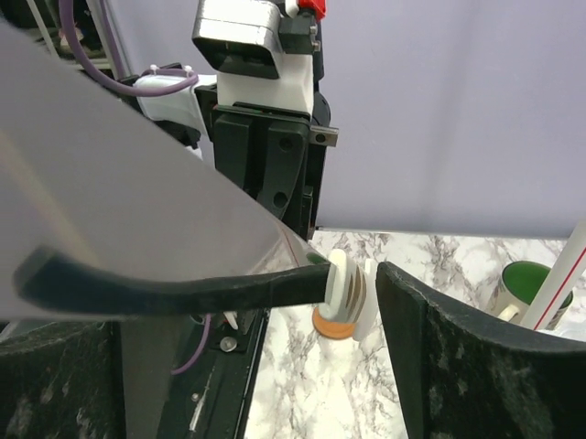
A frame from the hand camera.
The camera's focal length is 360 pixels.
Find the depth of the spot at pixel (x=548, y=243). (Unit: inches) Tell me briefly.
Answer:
From the lens, the spot at pixel (x=548, y=243) is about 31.0in away.
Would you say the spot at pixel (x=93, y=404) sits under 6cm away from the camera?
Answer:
no
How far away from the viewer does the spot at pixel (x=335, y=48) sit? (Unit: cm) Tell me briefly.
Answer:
The spot at pixel (x=335, y=48) appears at a camera distance of 64.4cm.
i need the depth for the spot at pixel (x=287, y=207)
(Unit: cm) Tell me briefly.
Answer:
The estimated depth of the spot at pixel (x=287, y=207) from the camera is 23.6cm.
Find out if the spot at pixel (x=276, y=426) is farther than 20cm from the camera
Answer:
yes
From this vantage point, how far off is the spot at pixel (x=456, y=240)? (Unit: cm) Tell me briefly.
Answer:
Looking through the camera, the spot at pixel (x=456, y=240) is about 81.7cm away.
